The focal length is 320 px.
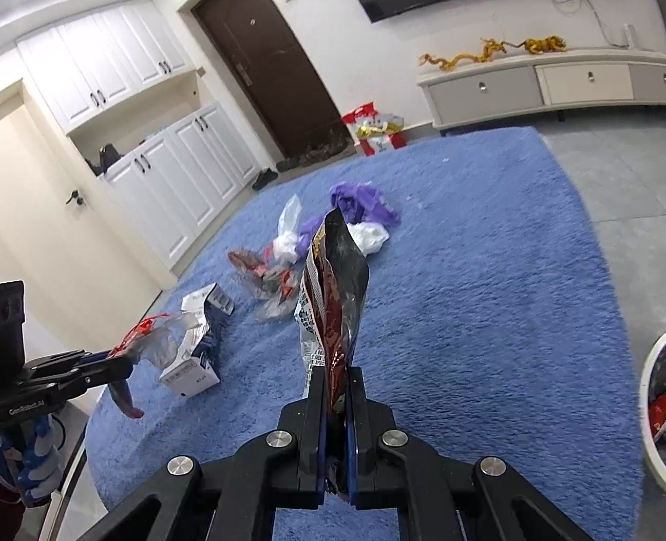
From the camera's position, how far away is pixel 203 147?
7.780ft

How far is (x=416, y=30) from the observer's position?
1.394 m

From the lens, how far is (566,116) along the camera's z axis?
1282mm

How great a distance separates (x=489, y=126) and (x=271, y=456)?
1925 mm

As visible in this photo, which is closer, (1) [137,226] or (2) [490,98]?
(2) [490,98]

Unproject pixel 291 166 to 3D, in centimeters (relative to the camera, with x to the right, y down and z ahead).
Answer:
(-36.4, -93.0, 271.2)

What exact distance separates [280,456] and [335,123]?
113.46 inches

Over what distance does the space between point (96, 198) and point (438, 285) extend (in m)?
2.197

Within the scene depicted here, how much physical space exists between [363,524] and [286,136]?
3.147 m

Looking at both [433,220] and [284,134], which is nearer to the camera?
[433,220]

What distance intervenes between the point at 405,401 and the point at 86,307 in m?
2.143

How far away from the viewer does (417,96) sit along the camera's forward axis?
5.582 feet

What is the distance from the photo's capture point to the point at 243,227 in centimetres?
56.6

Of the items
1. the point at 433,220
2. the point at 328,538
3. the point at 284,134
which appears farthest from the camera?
the point at 284,134

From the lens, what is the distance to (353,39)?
155.4 cm

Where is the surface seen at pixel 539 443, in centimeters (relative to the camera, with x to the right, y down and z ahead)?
(10.3, 8.3, 11.4)

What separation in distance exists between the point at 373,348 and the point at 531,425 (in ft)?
0.397

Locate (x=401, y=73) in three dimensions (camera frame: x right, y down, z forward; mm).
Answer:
(406, -1205, 1629)

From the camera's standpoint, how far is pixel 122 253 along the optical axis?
6.055 ft

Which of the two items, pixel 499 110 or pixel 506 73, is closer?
pixel 506 73

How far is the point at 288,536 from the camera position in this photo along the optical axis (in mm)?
134

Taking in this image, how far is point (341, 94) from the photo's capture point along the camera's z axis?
6.096ft

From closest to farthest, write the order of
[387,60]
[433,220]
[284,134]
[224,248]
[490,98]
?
[433,220] < [224,248] < [490,98] < [387,60] < [284,134]
